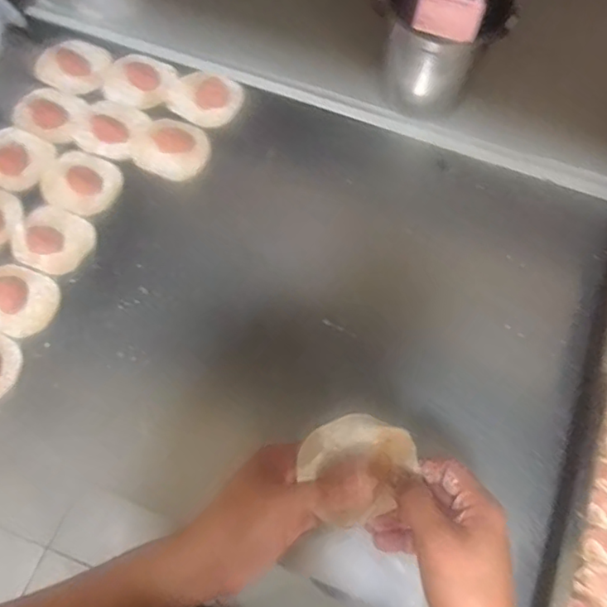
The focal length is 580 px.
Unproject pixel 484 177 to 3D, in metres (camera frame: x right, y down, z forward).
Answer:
(0.203, -0.141, 0.657)

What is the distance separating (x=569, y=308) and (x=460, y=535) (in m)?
0.343

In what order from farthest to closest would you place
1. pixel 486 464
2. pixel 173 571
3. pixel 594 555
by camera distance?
pixel 486 464 > pixel 594 555 > pixel 173 571

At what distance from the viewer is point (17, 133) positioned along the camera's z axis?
0.670 metres

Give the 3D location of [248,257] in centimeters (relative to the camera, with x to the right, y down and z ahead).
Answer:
(-5.9, -4.8, 62.0)

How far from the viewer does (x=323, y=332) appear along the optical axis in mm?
590

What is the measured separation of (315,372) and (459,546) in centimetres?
26.3

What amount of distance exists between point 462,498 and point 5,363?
0.448 metres

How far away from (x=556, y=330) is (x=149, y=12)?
0.651 metres

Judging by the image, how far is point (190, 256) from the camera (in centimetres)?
62.2

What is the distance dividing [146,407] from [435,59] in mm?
479

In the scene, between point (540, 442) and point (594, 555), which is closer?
point (594, 555)

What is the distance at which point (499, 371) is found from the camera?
58.6cm

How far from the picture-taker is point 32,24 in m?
0.707

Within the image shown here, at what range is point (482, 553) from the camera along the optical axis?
1.136 ft

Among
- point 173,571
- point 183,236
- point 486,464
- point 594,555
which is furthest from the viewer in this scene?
point 183,236

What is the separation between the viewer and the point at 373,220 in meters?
0.633

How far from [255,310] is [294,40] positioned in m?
0.487

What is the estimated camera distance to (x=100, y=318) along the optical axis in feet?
1.941

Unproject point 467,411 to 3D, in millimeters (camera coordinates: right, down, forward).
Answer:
(162, 106, 577)

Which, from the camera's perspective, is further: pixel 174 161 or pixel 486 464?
pixel 174 161

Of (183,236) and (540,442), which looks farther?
(183,236)

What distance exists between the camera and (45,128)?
670 mm
